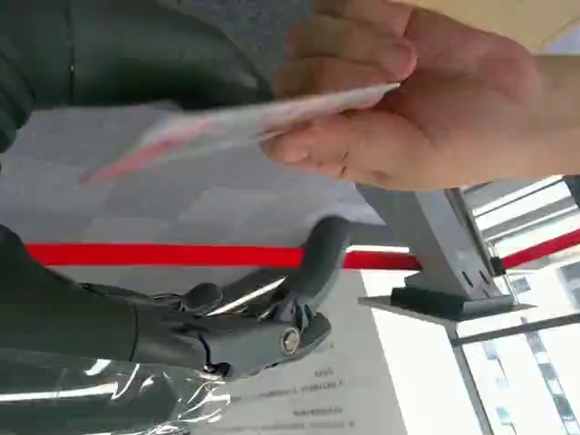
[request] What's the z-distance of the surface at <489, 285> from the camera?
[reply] 1.18 metres
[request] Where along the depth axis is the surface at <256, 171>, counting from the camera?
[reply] 2.22 metres
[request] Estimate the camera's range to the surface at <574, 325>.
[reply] 3.11 metres
